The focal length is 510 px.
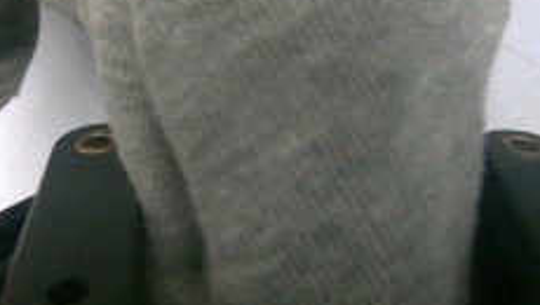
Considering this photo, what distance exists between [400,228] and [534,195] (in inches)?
0.97

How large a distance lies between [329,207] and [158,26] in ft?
0.094

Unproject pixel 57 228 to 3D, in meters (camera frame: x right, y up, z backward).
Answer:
(-0.027, -0.010, -0.065)

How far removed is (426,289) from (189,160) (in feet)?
0.107

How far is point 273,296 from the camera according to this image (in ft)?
0.203

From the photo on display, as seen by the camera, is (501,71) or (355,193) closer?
(355,193)

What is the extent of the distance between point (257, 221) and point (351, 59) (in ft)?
0.071

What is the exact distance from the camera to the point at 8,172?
0.639ft

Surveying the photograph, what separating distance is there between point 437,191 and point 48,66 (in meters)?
0.179

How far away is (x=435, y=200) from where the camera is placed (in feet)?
0.205

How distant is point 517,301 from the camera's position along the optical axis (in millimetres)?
67

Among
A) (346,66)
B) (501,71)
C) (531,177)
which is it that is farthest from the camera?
(501,71)

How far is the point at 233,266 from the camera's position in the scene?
0.205 ft

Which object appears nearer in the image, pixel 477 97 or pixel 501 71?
pixel 477 97

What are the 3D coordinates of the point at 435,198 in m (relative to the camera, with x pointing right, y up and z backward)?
(0.020, -0.005, -0.063)

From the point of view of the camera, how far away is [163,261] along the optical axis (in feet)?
0.224

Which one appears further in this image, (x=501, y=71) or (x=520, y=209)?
(x=501, y=71)

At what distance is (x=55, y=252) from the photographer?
6.1cm

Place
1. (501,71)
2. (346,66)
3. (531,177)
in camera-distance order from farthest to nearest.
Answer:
1. (501,71)
2. (531,177)
3. (346,66)

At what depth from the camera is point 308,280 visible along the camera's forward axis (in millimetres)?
61

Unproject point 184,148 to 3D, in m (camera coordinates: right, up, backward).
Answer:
(-0.011, 0.000, -0.062)

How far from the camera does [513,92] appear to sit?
0.215 metres

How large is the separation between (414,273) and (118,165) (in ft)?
0.147
